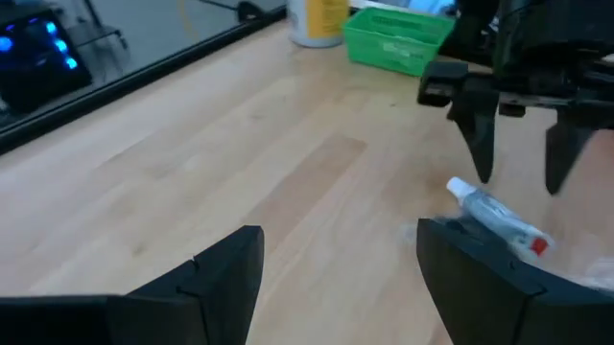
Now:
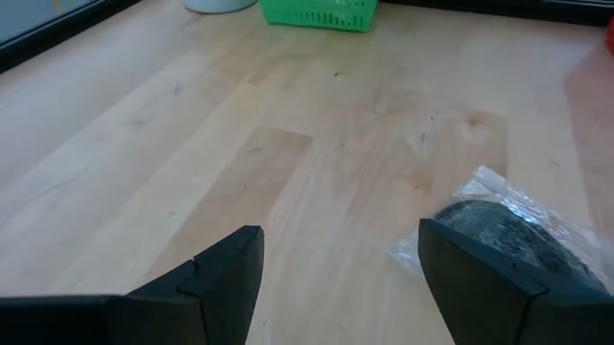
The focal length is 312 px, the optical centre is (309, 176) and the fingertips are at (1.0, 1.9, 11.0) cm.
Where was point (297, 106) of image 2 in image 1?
[361, 123]
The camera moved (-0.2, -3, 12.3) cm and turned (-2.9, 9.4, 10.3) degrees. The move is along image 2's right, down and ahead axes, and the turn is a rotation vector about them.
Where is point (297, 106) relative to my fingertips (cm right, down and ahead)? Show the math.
In image 1: (361, 123)
Lens distortion: small
With the camera's turn undone = (361, 123) rotated by (2.9, -9.4, -10.3) degrees = (298, 103)
Shift in y = 103 − 106 = -3 px, too small to triangulate
Estimated depth ≈ 27.1 cm
Right of the camera = (x − centre x) × depth ÷ focal length = (297 − 309) × 27.1 ÷ 312 = -1.0 cm
Down from the camera = (y − centre y) × depth ÷ focal length = (106 − 176) × 27.1 ÷ 312 = -6.1 cm
Offset = (right, down, depth) − fingertips = (-1.0, -6.1, 27.1) − (1.0, 1.9, 11.0) = (-2.0, -8.0, 16.1) cm
Between the fingers? no
